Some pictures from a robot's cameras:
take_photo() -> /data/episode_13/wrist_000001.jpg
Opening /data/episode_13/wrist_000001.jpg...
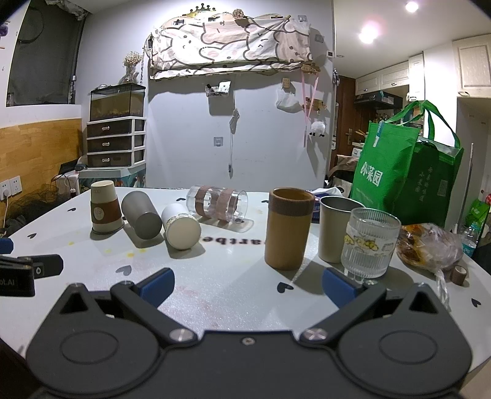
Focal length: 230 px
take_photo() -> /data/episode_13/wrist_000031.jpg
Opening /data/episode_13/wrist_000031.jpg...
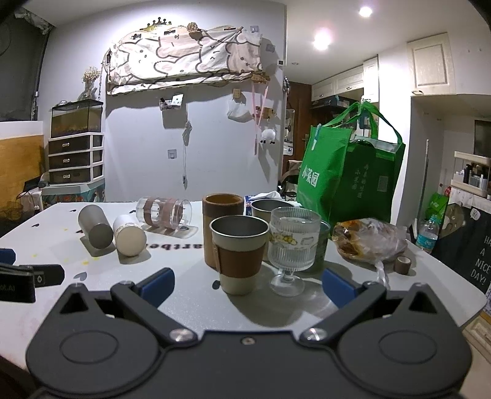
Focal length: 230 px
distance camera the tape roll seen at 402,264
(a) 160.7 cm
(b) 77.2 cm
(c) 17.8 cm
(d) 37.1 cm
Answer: d
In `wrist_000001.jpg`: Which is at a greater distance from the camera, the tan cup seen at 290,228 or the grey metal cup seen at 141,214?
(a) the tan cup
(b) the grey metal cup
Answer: b
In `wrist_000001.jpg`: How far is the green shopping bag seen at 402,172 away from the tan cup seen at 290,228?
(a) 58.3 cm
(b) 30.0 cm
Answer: b
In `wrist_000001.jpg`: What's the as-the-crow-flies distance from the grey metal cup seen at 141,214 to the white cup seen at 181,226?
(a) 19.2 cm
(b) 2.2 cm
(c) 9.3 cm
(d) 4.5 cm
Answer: c
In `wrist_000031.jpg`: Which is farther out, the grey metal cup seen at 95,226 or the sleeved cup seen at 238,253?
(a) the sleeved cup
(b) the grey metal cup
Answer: b
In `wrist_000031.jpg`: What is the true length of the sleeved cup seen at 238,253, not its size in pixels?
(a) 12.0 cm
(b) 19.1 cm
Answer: a
